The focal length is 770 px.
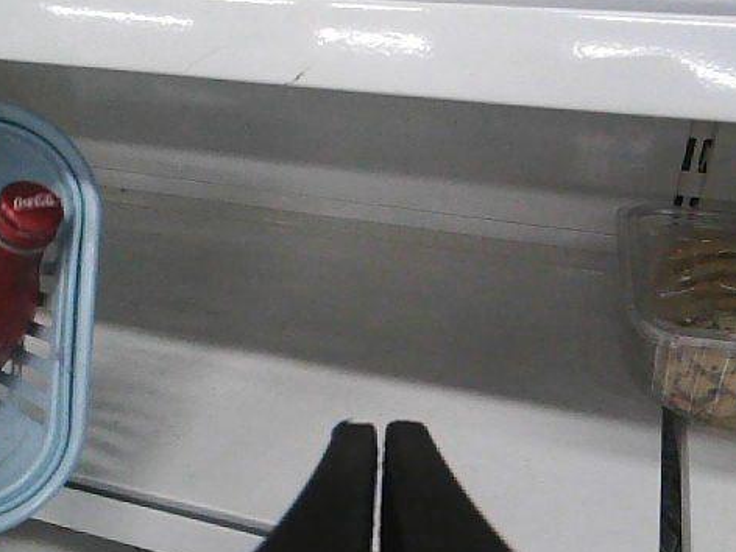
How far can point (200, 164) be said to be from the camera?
767 mm

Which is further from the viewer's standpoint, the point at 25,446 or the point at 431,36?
the point at 25,446

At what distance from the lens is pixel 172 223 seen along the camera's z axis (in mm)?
743

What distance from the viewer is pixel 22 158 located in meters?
0.38

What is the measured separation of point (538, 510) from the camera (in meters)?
0.45

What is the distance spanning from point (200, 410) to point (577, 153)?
359mm

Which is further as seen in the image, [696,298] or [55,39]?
[696,298]

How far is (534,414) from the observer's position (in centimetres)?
50.9

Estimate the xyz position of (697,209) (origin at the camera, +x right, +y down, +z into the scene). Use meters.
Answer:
(0.235, -0.047, 0.547)

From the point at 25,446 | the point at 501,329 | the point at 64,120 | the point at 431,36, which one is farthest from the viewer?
the point at 64,120

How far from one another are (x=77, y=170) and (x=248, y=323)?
261mm

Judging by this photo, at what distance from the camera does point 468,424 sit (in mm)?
504

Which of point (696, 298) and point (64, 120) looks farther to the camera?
point (64, 120)

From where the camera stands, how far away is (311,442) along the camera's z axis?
49.8 centimetres

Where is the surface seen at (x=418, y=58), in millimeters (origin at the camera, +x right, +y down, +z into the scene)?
(17, -71, 253)

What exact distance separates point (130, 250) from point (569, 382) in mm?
408

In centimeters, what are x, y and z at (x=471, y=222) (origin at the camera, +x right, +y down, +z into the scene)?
(9.4, -4.9, 69.3)

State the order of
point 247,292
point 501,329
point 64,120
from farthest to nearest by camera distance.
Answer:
point 64,120, point 247,292, point 501,329

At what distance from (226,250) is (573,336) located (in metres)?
0.32

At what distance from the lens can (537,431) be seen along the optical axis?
0.49 meters

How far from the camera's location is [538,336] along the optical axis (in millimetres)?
575

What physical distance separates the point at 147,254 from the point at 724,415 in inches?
19.12

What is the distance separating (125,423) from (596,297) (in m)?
0.36
